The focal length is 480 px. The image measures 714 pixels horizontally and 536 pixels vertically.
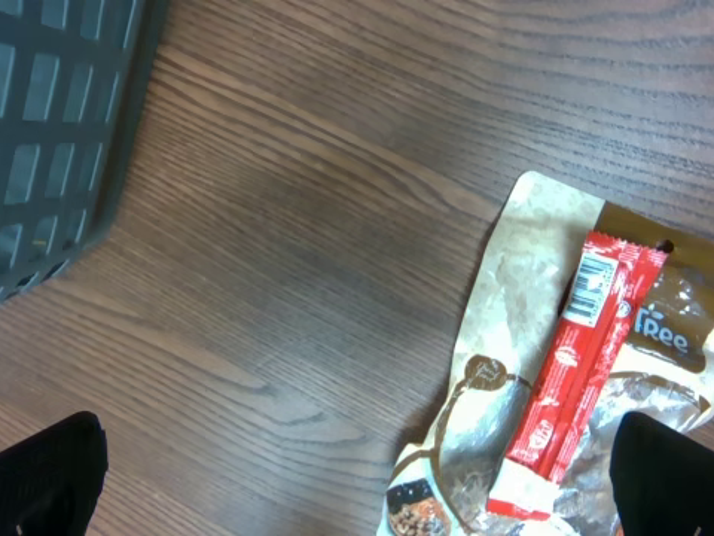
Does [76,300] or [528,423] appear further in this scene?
[76,300]

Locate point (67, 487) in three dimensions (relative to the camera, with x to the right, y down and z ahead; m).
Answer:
(-0.051, 0.039, 0.084)

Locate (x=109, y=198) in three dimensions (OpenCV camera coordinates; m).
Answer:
(-0.146, -0.041, 0.281)

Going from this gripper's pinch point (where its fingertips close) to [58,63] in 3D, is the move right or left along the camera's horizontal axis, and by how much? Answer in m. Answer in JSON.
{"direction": "left", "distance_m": 0.115}

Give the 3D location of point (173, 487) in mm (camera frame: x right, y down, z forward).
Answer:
(-132, 157, 342)

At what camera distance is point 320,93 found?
10.32 inches

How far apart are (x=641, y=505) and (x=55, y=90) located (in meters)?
0.231

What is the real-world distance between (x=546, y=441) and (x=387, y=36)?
0.223 meters

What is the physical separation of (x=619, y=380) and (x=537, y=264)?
0.068 meters

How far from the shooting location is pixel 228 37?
26.4 cm

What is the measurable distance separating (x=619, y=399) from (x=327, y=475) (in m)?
0.181

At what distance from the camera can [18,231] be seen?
206 millimetres

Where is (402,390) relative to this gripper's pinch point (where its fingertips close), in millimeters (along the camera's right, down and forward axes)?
(30, 40, 197)

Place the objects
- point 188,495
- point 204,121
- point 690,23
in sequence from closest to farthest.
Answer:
point 690,23, point 204,121, point 188,495

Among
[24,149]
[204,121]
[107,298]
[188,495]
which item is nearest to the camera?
[24,149]

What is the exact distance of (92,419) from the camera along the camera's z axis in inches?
3.72

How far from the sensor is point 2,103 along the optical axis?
0.544 feet

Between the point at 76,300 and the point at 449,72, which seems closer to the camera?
the point at 449,72

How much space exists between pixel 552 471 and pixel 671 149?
0.171 m

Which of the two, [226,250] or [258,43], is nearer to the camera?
[258,43]

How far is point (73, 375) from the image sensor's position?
33.7 centimetres

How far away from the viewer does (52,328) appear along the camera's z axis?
0.331m

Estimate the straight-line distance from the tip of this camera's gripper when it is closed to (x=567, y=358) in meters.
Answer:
0.172

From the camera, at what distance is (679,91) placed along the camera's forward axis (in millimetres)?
232

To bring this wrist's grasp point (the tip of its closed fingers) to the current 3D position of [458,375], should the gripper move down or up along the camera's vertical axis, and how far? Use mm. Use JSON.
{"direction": "down", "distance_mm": 28}

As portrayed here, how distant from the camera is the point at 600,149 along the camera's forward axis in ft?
0.799

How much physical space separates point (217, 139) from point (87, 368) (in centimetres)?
18.9
